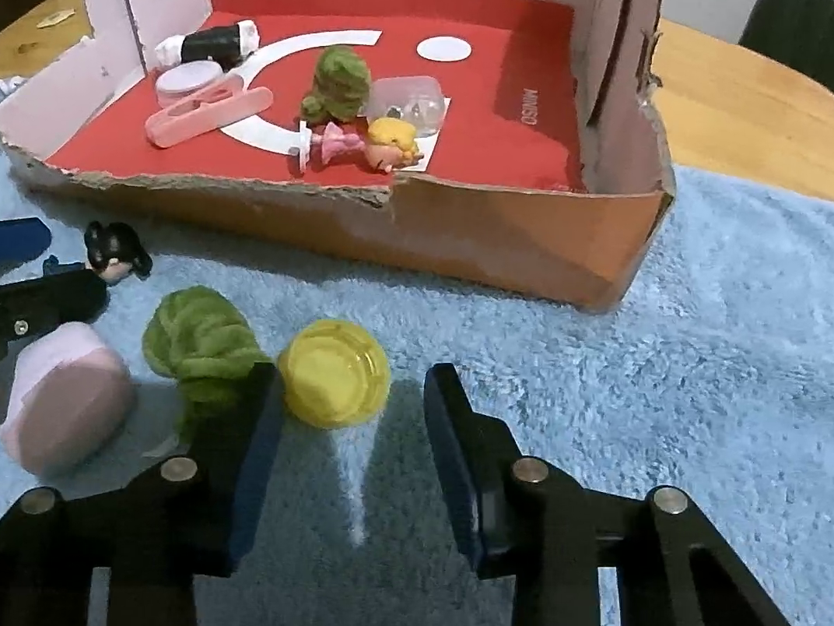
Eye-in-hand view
Which statement about distance from the camera is false: the green fuzzy toy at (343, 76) is nearer or the yellow cap at (334, 368) is nearer? Answer: The green fuzzy toy is nearer.
First claim: the yellow cap at (334, 368) is closer to the camera than the green fuzzy toy. Second claim: the green fuzzy toy is closer to the camera than the yellow cap at (334, 368). Which should be accepted, the second claim or the first claim? Answer: The first claim.
